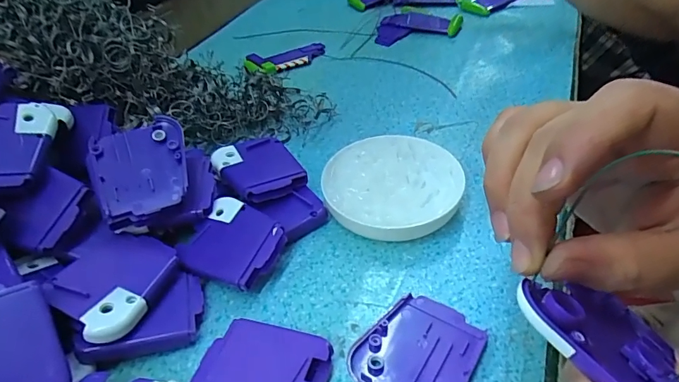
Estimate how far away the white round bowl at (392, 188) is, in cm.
29.5
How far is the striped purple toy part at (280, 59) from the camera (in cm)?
46.7
